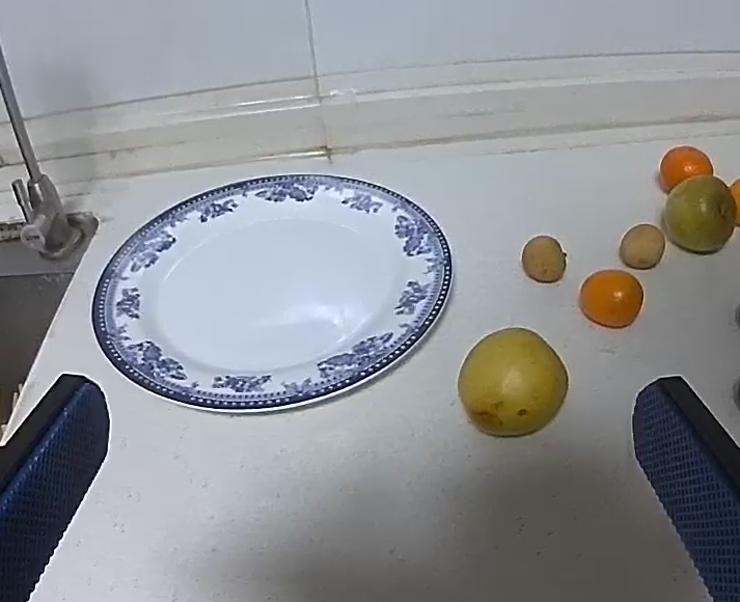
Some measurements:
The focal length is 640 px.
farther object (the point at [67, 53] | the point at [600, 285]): the point at [67, 53]
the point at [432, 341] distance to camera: 34 centimeters
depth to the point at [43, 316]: 46 centimeters
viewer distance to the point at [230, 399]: 31 centimeters
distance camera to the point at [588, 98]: 50 centimeters
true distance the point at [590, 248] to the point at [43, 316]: 41 centimeters
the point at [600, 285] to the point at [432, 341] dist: 10 centimeters
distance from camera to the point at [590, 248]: 39 centimeters
